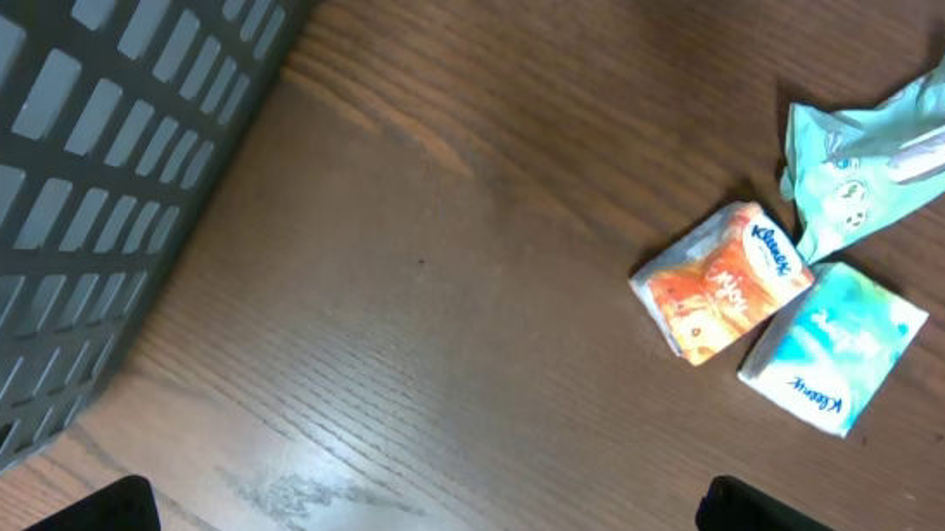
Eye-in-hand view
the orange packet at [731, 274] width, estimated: 0.08 m
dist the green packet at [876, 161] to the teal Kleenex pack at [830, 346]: 0.09 m
